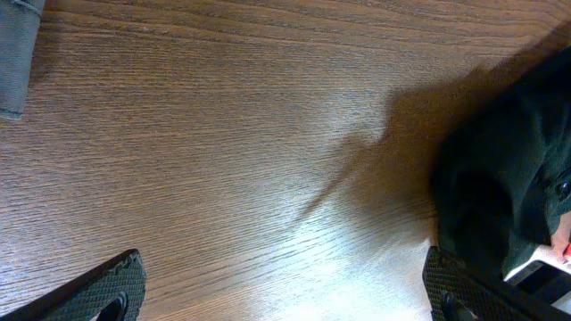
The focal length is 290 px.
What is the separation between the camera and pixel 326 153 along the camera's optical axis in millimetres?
197

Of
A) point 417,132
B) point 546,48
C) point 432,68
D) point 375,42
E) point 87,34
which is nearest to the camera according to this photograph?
point 87,34

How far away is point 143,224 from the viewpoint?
161 millimetres

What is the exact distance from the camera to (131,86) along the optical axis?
0.129m

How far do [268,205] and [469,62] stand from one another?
187 millimetres

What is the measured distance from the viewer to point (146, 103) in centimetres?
13.5

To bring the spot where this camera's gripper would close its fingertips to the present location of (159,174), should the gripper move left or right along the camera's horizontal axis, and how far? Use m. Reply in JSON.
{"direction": "left", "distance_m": 0.066}

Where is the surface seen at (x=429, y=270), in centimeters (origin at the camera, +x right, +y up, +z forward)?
(4.6, -3.5, 9.2)

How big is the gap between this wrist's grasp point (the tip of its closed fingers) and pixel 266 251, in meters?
0.123

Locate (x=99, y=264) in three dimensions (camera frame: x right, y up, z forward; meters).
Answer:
(-0.104, -0.057, 0.160)

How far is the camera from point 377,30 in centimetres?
17.2

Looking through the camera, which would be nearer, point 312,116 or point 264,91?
point 264,91

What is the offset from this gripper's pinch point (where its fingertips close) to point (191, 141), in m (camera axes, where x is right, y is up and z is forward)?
(-0.049, 0.044, 0.057)

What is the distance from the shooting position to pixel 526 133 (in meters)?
0.230

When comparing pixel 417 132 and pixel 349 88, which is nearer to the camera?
pixel 349 88

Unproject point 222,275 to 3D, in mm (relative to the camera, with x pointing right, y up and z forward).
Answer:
(-45, -81, 205)

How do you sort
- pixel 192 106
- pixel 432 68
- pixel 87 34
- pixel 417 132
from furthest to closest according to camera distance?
pixel 417 132 > pixel 432 68 > pixel 192 106 > pixel 87 34

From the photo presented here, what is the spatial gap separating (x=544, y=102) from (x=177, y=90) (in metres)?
0.289

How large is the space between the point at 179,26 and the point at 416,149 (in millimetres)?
196

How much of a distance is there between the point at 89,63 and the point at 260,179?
0.105 metres

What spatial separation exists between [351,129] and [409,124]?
2.15 inches

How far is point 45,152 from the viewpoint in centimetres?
12.6

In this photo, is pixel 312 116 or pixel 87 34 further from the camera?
pixel 312 116

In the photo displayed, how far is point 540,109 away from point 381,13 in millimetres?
175

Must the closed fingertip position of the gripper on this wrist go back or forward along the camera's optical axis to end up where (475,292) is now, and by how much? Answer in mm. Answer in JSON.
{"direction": "back", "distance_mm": 25}

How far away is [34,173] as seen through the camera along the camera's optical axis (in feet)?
0.417

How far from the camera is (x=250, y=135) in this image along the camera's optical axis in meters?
0.166
